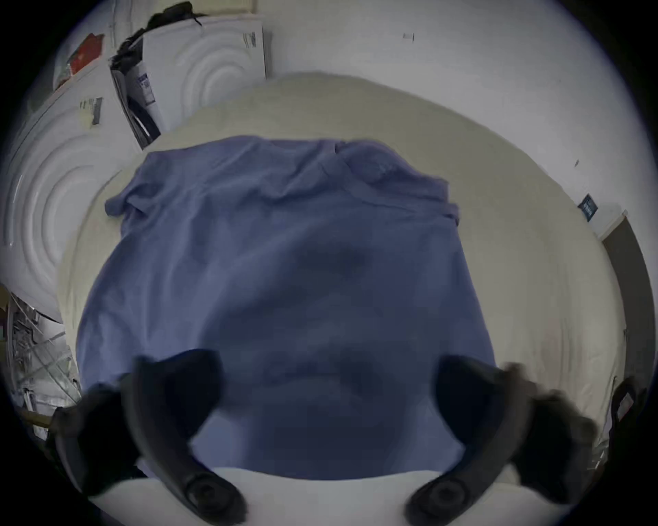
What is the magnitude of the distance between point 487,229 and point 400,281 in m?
0.138

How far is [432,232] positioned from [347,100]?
0.384 meters

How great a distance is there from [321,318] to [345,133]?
251 mm

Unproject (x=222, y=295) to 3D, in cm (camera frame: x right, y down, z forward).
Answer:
(-6.7, 2.0, 10.9)

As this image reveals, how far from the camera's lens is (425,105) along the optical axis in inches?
16.30

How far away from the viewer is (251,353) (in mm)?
98

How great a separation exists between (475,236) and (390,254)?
10.9cm

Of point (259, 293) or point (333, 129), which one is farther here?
point (333, 129)

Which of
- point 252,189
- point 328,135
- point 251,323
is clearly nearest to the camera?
point 251,323

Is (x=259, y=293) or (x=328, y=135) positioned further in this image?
(x=328, y=135)

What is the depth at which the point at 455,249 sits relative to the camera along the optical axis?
0.145m

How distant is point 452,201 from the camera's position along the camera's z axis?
0.572ft

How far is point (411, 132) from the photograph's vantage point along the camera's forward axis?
0.844 feet

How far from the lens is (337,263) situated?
0.122 m

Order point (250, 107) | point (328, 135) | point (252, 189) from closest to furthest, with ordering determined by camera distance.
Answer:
1. point (252, 189)
2. point (328, 135)
3. point (250, 107)

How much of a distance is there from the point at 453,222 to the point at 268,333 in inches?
7.12

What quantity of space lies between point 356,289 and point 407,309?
3.5cm

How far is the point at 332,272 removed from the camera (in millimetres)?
120

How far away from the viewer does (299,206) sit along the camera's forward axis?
154 millimetres

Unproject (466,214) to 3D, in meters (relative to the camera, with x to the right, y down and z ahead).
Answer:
(0.143, -0.052, 0.167)

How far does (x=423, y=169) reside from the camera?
0.198 m

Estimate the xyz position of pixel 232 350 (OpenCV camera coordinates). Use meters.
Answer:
(-0.056, 0.051, 0.098)
